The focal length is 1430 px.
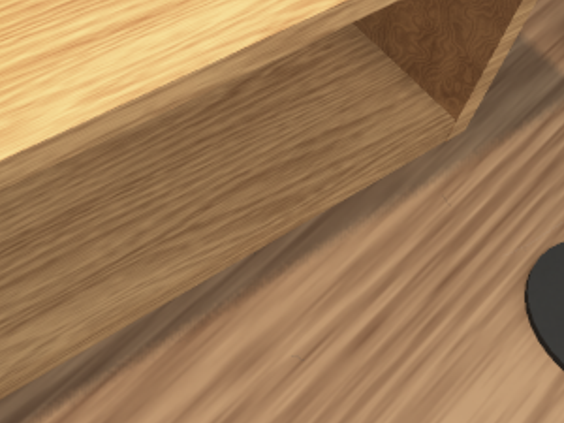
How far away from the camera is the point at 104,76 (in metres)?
0.489

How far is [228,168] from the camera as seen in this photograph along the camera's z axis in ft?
2.247

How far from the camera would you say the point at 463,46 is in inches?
28.62

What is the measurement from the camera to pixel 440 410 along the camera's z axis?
649mm

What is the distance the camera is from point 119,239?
0.639 meters

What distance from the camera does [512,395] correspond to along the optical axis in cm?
66.6

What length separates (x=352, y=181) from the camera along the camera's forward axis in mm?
705

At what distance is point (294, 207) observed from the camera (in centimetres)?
68.1
